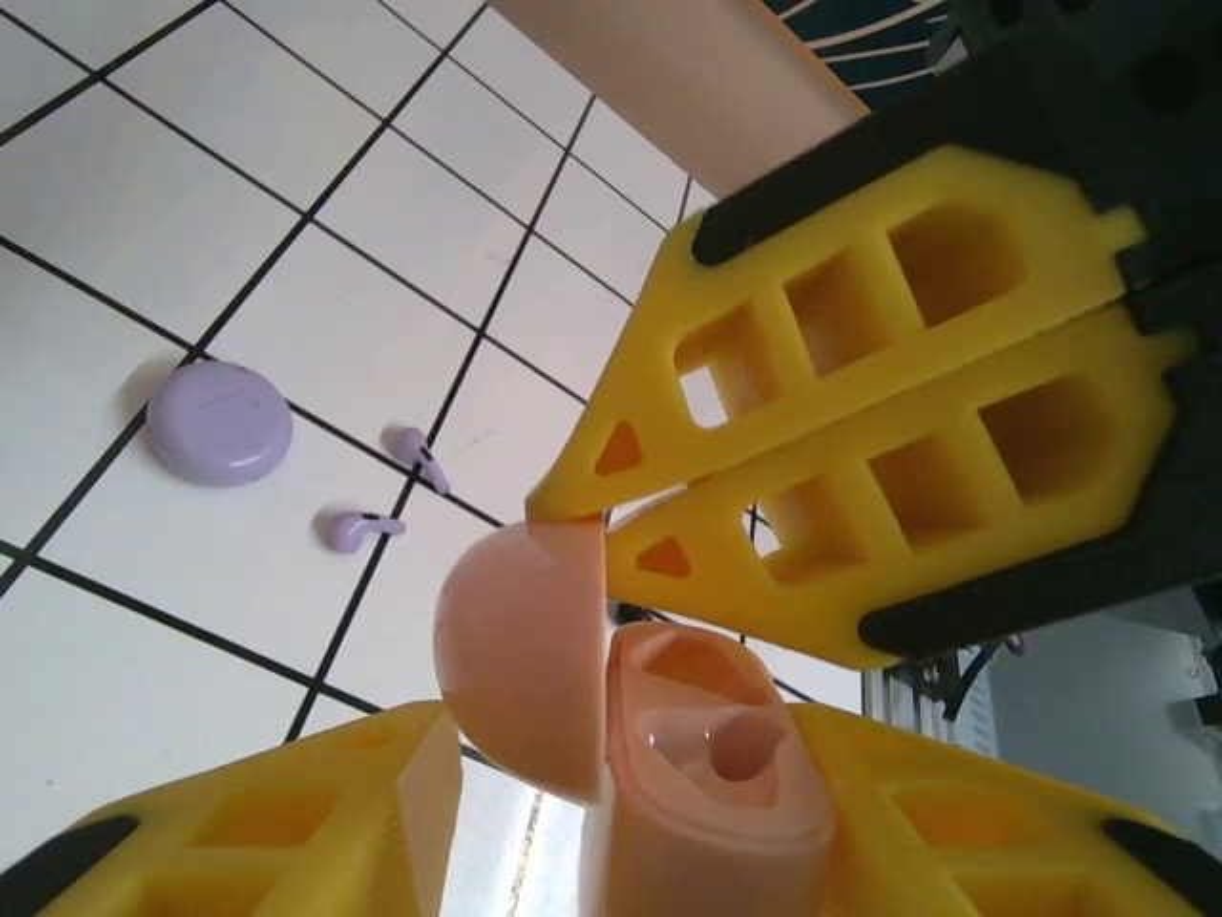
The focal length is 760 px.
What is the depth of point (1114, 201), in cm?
6.6
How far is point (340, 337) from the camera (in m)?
0.345
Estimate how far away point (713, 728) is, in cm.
7.9
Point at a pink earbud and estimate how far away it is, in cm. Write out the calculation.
Location: (350, 526)
Edge pixels: (327, 533), (403, 533)
Size in the image = 403 - 327 = 76 px
Physical size ~ 3.1 cm
Distance = focal length * physical size / size in the image = 760 * 3.1 / 76 = 31.0 cm
